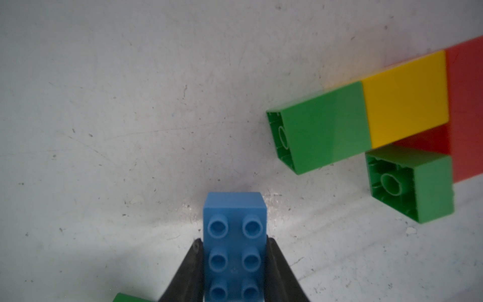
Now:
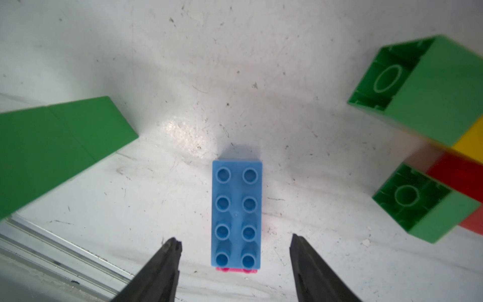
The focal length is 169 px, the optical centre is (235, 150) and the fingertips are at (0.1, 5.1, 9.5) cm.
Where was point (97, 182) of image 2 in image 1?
out of view
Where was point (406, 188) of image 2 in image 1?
[385, 177]
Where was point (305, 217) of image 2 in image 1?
[335, 255]
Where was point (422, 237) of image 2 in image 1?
[438, 216]
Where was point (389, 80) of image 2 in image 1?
[284, 138]
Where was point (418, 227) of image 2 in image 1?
[421, 212]
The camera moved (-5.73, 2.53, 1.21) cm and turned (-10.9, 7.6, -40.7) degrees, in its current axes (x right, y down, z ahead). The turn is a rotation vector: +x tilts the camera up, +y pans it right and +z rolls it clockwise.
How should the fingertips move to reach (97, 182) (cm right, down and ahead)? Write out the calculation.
Match in image 1: out of view, so can't triangulate
Depth ≈ 13.9 cm
Right of the camera ≈ -11.3 cm
Down from the camera ≈ 2.4 cm
From the fingertips = (right, down, depth) − fingertips = (-11.3, 2.4, 13.9) − (0.1, 5.1, 9.5) = (-11.4, -2.7, 4.4) cm
If I closed now, would that point be between the fingertips? no
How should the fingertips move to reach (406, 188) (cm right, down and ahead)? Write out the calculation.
Match in image 1: (385, 177)
Lens distortion: small
Without the rotation = (385, 177) rotated by (10.9, -7.6, 40.7) degrees = (309, 218)
Shift in x = 309 − 406 = -97 px
Pixels from centre = 309 − 235 = 74 px
Depth = (focal length × move right − pixels from centre × move ahead) ÷ shift = (169 × (-5.73) − 74 × 1.21) ÷ (-97) = (-968.37 − 89.54) ÷ (-97) = -1057.91 ÷ (-97) = 10.9 cm
Right of the camera ≈ 11.1 cm
Down from the camera ≈ 2.2 cm
From the fingertips = (right, down, depth) − fingertips = (11.1, 2.2, 10.9) − (0.1, 5.1, 9.5) = (11.0, -2.9, 1.4) cm
If I closed now, would that point be between the fingertips? no
